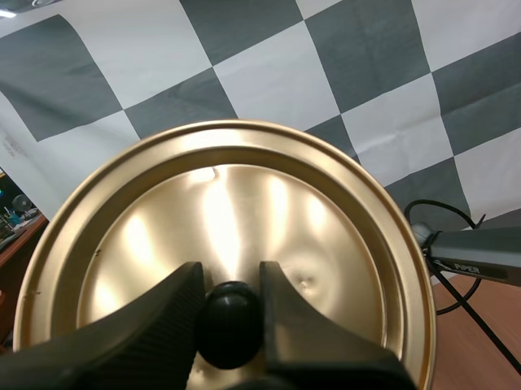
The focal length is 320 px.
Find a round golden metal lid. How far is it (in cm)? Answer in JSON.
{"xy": [230, 195], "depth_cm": 15.0}
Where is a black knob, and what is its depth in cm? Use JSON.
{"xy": [229, 325], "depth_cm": 11.0}
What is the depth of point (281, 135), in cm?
14.7
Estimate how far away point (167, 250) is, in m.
0.145
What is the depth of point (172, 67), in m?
0.498
